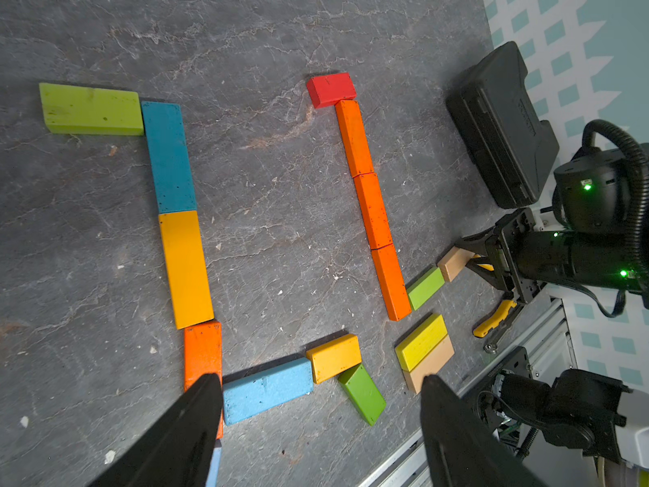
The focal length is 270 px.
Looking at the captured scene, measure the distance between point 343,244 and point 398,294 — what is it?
94mm

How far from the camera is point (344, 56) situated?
36.2 centimetres

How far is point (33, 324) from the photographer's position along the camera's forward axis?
7.33 inches

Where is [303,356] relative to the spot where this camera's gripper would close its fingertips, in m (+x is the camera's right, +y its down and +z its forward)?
(-0.020, 0.063, 0.193)

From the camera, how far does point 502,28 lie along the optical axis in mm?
624

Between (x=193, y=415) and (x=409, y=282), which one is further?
(x=409, y=282)

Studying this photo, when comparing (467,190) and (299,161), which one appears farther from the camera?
(467,190)

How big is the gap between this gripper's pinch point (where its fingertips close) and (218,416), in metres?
0.04

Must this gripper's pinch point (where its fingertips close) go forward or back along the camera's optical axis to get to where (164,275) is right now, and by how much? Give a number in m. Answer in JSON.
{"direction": "forward", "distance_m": 0.133}

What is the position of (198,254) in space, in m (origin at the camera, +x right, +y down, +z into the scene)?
(-0.108, 0.008, 0.232)

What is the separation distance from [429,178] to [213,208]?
327mm

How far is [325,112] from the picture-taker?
0.34 meters

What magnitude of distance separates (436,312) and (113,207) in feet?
1.33

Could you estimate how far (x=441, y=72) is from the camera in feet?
1.57

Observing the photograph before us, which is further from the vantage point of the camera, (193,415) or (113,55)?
(113,55)

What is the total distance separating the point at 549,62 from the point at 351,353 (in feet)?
2.28

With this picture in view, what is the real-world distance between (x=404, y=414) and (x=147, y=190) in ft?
1.23

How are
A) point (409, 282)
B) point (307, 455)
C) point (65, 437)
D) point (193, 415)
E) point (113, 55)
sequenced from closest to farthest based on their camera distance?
point (193, 415)
point (65, 437)
point (113, 55)
point (307, 455)
point (409, 282)

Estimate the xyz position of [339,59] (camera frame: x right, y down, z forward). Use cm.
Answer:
(2.0, -22.9, 35.7)

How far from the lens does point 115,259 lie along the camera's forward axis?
213mm

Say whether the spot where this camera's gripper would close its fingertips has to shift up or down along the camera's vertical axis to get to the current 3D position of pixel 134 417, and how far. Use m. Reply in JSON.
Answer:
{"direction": "down", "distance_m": 0.078}

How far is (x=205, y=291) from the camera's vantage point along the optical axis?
0.762 feet

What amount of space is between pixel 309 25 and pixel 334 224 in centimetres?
23.9

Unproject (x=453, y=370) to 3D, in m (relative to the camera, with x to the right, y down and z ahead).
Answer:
(0.192, 0.176, 0.414)

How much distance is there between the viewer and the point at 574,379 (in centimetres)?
37.6

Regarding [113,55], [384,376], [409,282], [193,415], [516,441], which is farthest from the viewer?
[516,441]

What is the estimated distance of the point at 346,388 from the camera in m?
0.30
